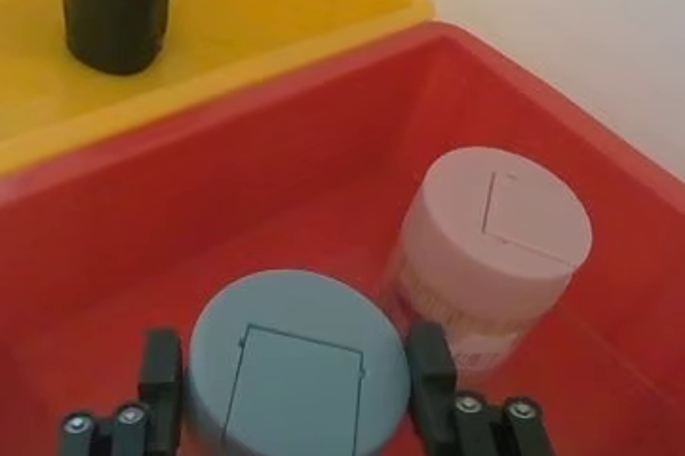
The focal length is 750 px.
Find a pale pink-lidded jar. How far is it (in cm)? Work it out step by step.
Location: (489, 240)
Edges: (419, 314), (550, 173)
Size in pixels = sqrt((550 - 419)^2 + (314 - 173)^2) = 192 px
Actual size: about 5.5 cm
Depth = focal length * actual size / size in pixels = 750 * 5.5 / 192 = 21.5 cm
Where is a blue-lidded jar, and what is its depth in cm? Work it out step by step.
Location: (295, 386)
Edges: (187, 389), (404, 411)
Size in pixels = sqrt((404 - 187)^2 + (411 - 389)^2) = 218 px
Actual size: about 4.7 cm
Depth = focal length * actual size / size in pixels = 750 * 4.7 / 218 = 16.2 cm
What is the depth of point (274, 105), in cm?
24.5
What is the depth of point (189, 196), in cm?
24.7
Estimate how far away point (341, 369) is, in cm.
16.5
